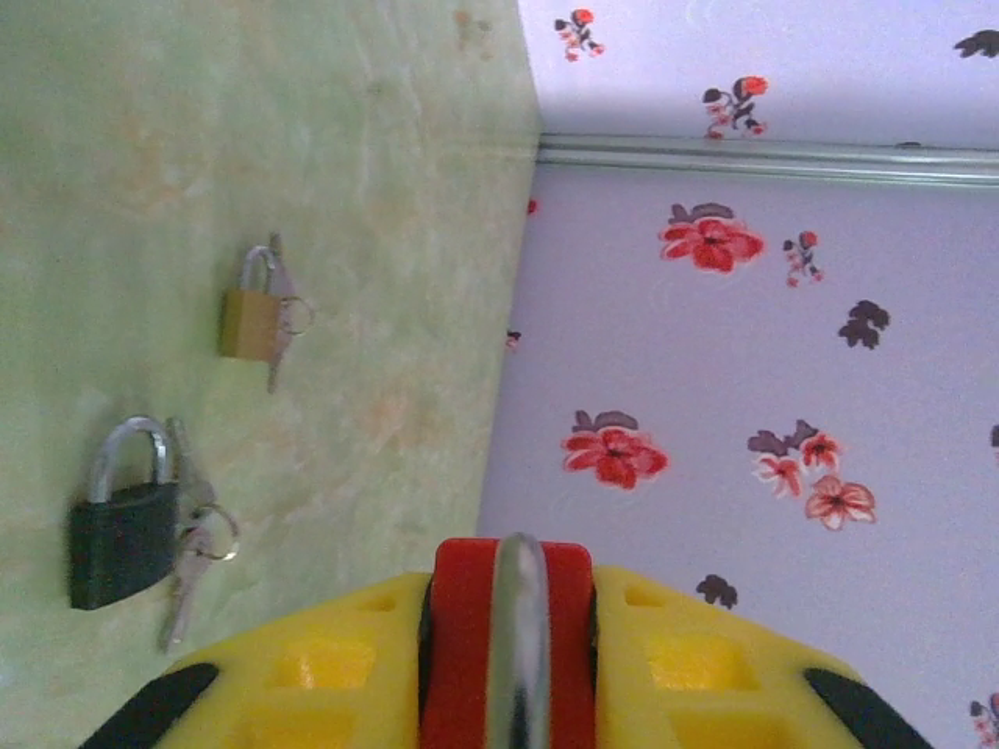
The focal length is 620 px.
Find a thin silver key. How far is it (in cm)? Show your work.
Position in the image: (195, 542)
Endpoints: (173, 648), (202, 525)
Size in pixels = sqrt((202 - 173)^2 + (648 - 525)^2) = 126 px
Actual size ≈ 4.2 cm
Distance = focal length * actual size / size in pixels = 620 * 4.2 / 126 = 20.7 cm
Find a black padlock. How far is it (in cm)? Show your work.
Position in the image: (122, 531)
Endpoints: (123, 423), (123, 598)
Size in pixels = 598 - 423 = 175 px
Actual size ≈ 4.9 cm
Distance = focal length * actual size / size in pixels = 620 * 4.9 / 175 = 17.4 cm
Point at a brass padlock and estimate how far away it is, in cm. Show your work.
Position in the image: (252, 319)
Endpoints: (246, 359), (260, 245)
Size in pixels = sqrt((260 - 246)^2 + (359 - 245)^2) = 115 px
Actual size ≈ 4.3 cm
Distance = focal length * actual size / size in pixels = 620 * 4.3 / 115 = 23.2 cm
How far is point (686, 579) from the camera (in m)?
0.661
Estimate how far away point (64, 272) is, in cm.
15.5
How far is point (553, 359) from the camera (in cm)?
73.1
